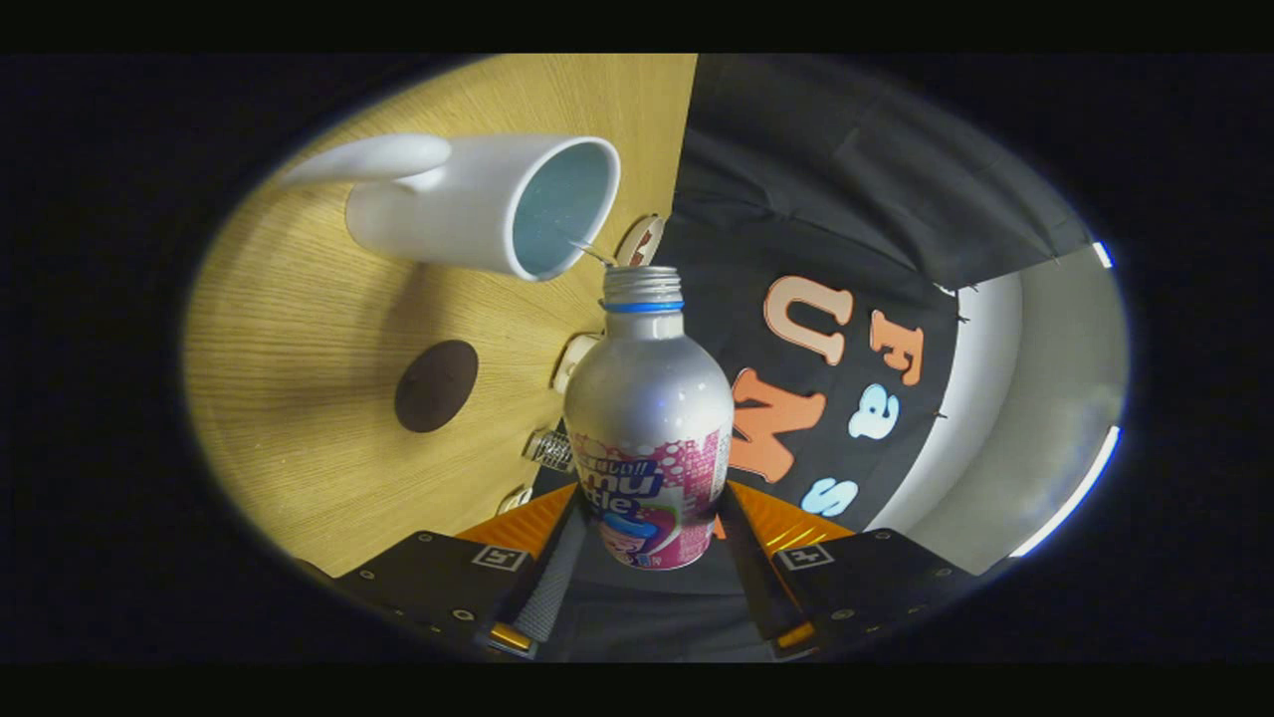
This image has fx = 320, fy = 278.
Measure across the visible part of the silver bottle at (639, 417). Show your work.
Physical span ≈ 6.3 cm
Opposite edges: (564, 412), (732, 424)
Span in the image = √((732 − 564)² + (424 − 412)²) = 168 px
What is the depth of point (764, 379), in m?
0.798
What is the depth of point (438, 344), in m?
0.238
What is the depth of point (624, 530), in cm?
12.5
